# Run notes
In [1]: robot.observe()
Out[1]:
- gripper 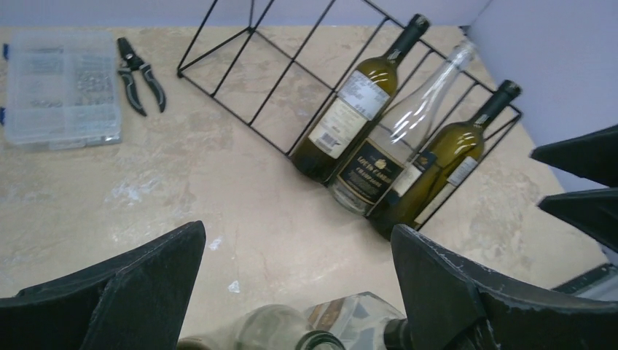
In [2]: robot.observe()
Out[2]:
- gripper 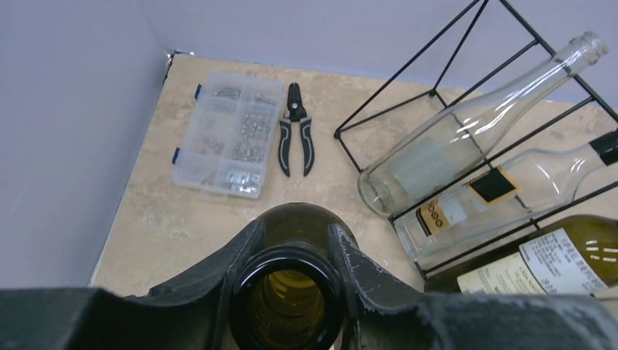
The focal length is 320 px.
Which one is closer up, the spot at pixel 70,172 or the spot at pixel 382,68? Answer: The spot at pixel 70,172
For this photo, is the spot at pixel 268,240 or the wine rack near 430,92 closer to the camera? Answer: The spot at pixel 268,240
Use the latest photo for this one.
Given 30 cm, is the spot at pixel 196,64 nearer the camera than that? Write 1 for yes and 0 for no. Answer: 0
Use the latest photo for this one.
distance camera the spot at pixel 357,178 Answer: 51.0 cm
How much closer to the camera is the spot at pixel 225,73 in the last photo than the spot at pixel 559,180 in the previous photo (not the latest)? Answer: 23.4 cm
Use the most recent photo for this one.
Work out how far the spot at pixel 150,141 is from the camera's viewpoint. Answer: 53.5 cm
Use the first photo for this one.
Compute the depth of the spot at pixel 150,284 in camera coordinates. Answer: 9.7 cm
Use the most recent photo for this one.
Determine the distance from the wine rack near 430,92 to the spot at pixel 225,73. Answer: 35.8 cm
